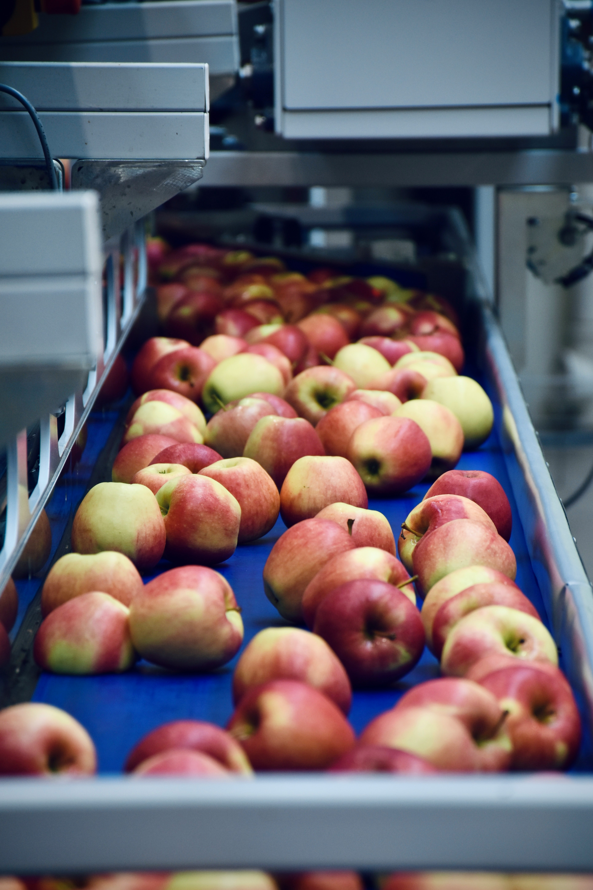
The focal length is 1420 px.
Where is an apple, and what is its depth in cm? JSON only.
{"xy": [290, 727], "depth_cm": 86.2}
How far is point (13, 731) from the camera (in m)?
0.861
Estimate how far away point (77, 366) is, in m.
0.833
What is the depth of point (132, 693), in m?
1.022
